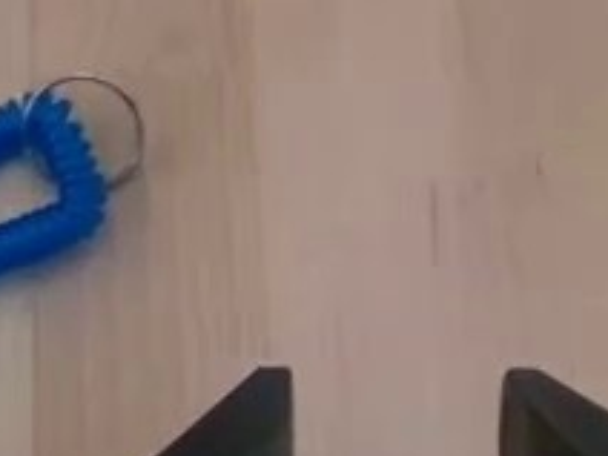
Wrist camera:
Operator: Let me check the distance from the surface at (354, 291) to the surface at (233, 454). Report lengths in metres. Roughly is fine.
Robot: Somewhere around 0.11 metres.
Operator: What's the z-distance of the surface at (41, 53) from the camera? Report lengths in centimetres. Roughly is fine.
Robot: It's about 20 centimetres away.
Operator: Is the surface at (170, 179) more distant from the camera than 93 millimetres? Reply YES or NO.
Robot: YES
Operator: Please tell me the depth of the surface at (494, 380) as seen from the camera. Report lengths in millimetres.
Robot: Approximately 186 millimetres.
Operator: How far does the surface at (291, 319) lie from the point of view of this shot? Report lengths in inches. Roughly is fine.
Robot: I'd estimate 7 inches.
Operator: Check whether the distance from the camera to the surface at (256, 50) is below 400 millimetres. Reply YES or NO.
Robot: YES
